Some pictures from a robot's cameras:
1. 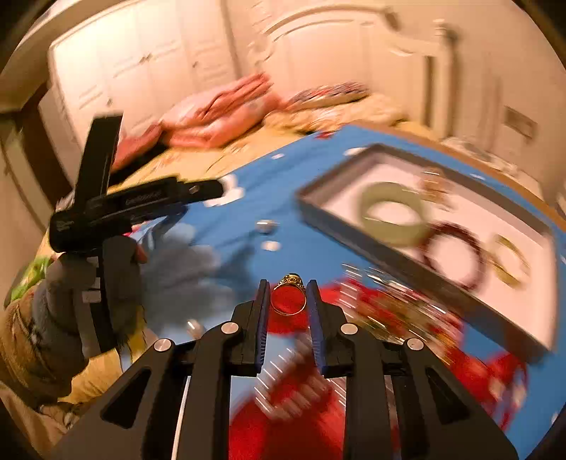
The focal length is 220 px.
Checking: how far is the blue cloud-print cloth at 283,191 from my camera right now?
That's 10.7 inches.

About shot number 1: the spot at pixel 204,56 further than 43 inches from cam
yes

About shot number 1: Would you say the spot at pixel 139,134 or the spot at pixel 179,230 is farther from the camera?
The spot at pixel 139,134, it's more distant.

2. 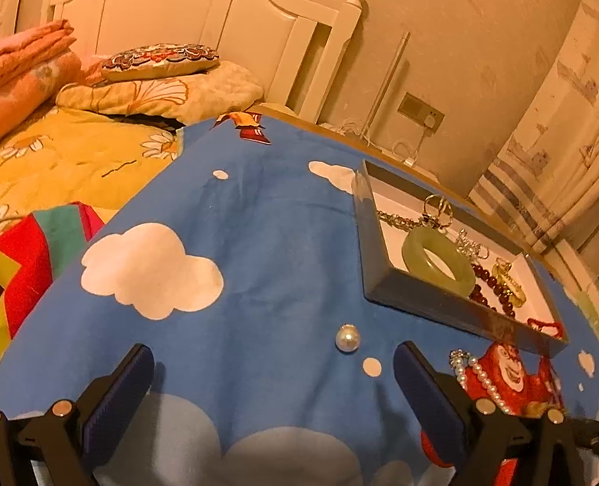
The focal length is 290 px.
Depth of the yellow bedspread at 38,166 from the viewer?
The depth is 15.1 inches.

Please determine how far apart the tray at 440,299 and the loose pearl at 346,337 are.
Approximately 3.1 inches.

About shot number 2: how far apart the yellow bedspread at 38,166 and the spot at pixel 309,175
Roughly 20.6 inches in a straight line.

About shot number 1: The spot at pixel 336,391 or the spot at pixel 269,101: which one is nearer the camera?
The spot at pixel 336,391 is the nearer one.

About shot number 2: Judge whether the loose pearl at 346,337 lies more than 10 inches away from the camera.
no

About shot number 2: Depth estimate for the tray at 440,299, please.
Around 7.2 inches.

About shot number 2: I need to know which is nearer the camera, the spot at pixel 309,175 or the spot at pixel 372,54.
Should be the spot at pixel 309,175.

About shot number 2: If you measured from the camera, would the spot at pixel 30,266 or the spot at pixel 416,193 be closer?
Pretty sure it's the spot at pixel 30,266.

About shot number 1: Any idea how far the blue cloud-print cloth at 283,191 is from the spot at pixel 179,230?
Somewhere around 5.5 inches.

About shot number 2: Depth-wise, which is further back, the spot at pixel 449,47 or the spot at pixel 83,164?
Looks like the spot at pixel 449,47.

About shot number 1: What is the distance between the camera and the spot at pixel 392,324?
Looks like 5.1 inches.

